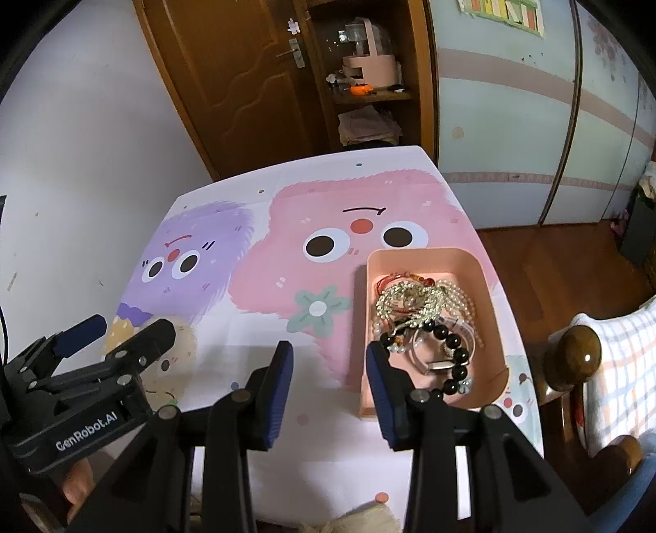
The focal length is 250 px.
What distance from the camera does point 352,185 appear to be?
438 millimetres

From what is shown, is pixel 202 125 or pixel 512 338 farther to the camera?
pixel 202 125

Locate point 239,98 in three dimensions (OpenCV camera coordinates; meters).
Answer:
(-0.514, -1.061, 1.096)

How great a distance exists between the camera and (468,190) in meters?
0.949

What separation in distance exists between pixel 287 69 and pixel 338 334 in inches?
55.93

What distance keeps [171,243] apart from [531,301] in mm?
1328

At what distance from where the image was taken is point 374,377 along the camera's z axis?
9.9 centimetres

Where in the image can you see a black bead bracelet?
(451, 340)

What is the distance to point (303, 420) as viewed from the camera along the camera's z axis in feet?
0.721

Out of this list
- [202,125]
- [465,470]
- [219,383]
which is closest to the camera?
[465,470]

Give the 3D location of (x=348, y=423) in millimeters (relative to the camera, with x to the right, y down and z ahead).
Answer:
(19, 134, 211)

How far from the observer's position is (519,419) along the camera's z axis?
16.6cm

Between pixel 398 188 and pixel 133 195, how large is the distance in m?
1.135

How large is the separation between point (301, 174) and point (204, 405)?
1.516ft

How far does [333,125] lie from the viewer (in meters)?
1.264

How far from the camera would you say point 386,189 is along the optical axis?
0.411 meters

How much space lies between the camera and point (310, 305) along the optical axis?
0.984 feet

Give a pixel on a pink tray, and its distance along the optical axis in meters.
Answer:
[422,254], 0.268 meters

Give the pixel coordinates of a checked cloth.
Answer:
(622, 376)

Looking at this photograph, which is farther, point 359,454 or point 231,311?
point 231,311
